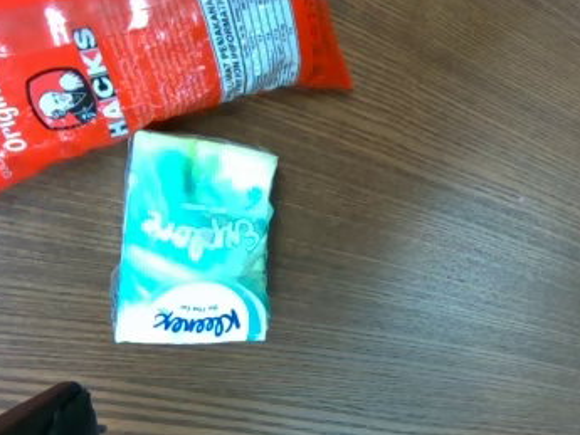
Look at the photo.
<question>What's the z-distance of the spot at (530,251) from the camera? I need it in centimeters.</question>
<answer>About 29.2 centimetres.</answer>
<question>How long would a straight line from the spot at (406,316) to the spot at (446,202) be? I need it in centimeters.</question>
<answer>About 6.1 centimetres.</answer>
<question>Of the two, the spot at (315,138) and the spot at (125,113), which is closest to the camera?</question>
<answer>The spot at (125,113).</answer>
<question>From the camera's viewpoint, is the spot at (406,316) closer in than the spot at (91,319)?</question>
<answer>No.</answer>
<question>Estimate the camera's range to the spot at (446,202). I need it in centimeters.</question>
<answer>About 26.7 centimetres.</answer>
